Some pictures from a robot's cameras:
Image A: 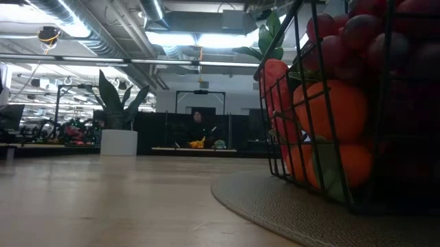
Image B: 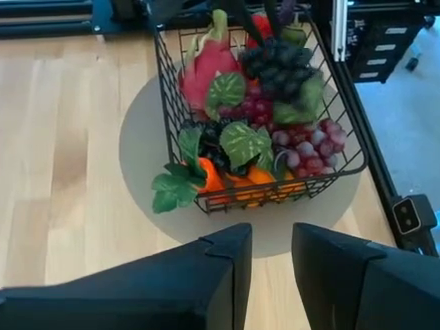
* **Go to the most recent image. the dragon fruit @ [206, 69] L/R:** left
